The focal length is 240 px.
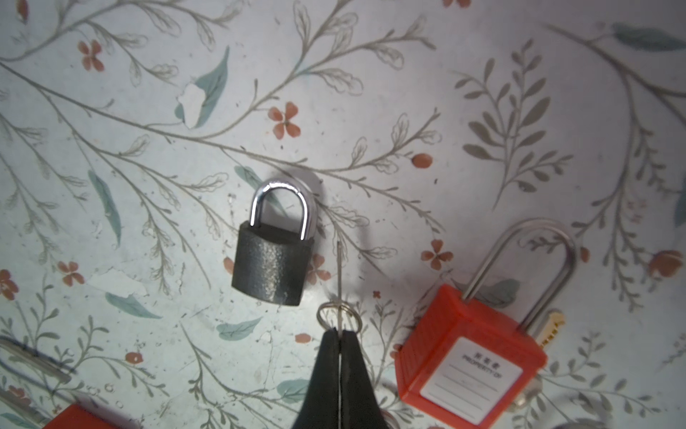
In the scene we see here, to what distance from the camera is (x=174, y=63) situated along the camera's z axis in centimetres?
9.8

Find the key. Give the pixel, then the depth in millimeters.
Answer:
(338,274), 111 millimeters

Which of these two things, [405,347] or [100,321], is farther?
[100,321]

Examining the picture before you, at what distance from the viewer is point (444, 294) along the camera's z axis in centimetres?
10.0

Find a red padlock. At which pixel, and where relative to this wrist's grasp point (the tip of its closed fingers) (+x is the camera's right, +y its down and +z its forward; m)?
[472, 356], offset (0.051, 0.002, -0.004)

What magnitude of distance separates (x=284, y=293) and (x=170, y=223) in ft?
0.211

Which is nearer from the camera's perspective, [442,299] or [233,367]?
[442,299]

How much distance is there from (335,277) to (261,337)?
0.051m

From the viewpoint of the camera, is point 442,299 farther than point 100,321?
No

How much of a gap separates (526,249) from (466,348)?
46 mm

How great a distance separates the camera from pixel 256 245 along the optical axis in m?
0.099

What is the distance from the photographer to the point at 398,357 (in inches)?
4.43

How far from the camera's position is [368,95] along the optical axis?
94 mm

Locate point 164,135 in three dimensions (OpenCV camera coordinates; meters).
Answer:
(-0.077, -0.030, 0.105)

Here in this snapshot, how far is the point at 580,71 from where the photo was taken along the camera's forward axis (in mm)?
85

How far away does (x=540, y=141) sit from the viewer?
91 millimetres

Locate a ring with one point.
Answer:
(338,314)

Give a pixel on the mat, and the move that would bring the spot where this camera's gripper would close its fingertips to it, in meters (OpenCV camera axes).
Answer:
(111, 156), offset (-0.104, -0.072, 0.016)

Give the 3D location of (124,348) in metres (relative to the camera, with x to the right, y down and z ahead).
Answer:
(-0.121, 0.074, 0.134)

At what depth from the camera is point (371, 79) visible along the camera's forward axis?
0.092 m

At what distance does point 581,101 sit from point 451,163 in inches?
1.90
